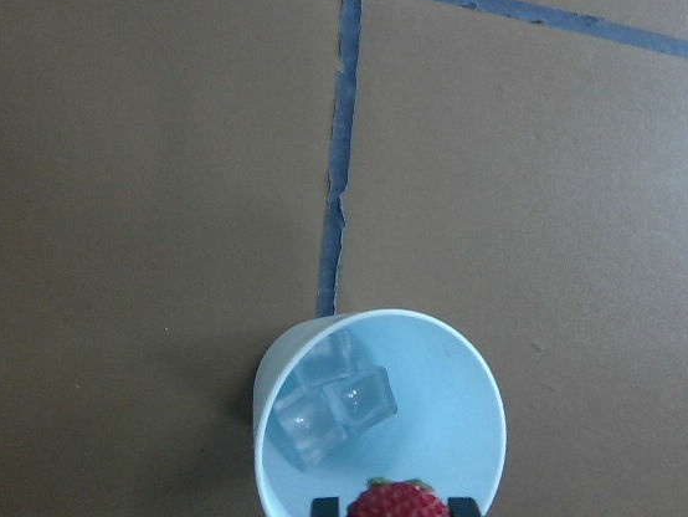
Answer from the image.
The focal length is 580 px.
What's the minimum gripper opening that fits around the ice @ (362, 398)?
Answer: I'd put it at 1.0 in.
